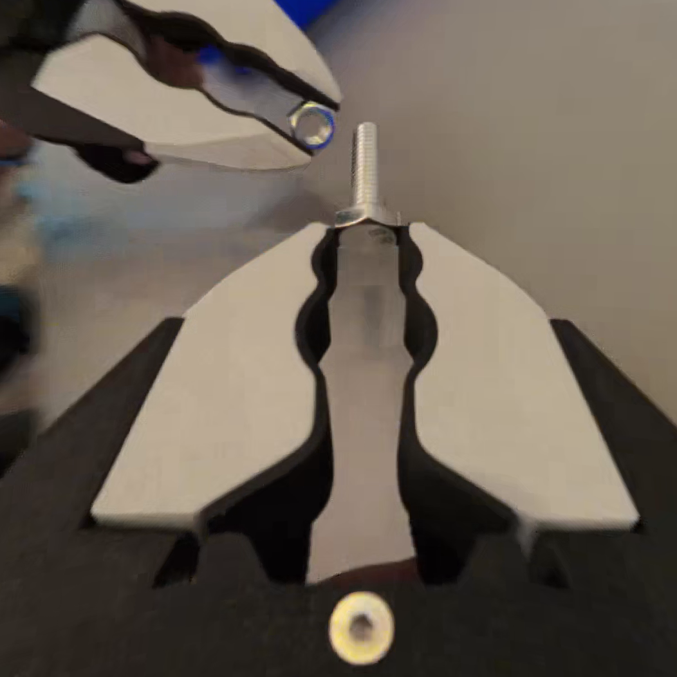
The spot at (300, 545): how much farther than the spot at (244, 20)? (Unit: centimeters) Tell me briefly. Approximately 4.8 cm.
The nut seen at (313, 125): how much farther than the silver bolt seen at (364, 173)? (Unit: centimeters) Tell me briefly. Approximately 4.4 cm.
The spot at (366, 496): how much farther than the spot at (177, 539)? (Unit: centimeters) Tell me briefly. Approximately 14.4 cm.
